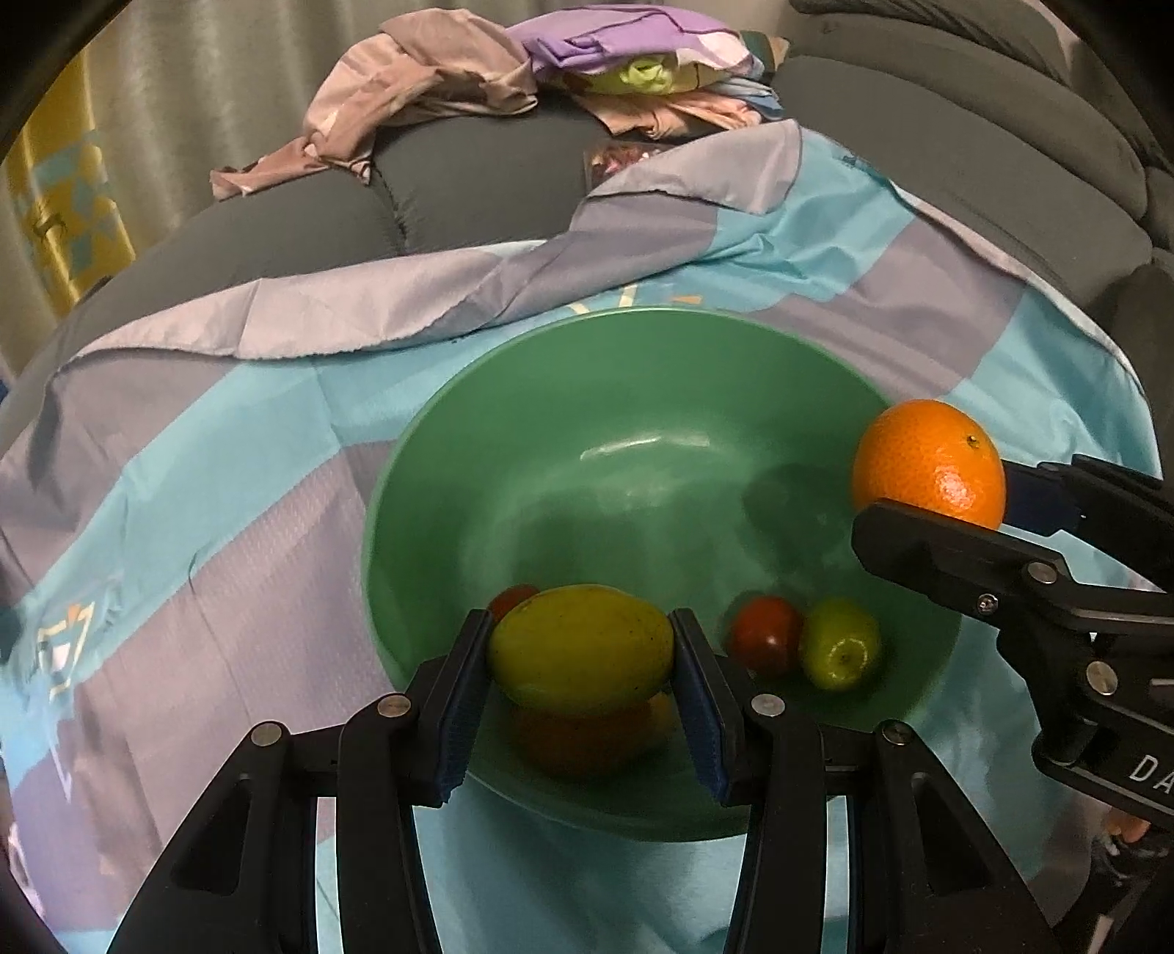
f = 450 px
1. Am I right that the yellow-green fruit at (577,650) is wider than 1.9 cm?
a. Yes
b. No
a
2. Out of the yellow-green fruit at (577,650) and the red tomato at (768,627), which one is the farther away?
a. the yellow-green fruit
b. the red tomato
b
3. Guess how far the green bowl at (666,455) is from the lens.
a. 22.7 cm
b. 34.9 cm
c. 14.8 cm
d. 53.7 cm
a
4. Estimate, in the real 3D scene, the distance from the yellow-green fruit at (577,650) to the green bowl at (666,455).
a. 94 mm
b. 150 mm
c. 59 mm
b
